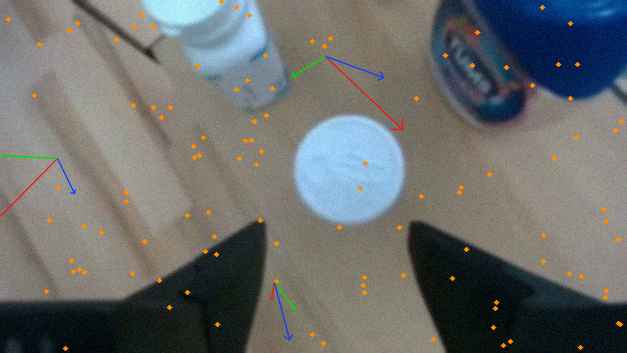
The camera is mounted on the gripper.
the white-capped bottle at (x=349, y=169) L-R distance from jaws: Right: 0.2 cm
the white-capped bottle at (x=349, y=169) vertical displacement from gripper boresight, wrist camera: Up: 2.0 cm
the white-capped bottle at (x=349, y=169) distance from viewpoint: 11.0 cm
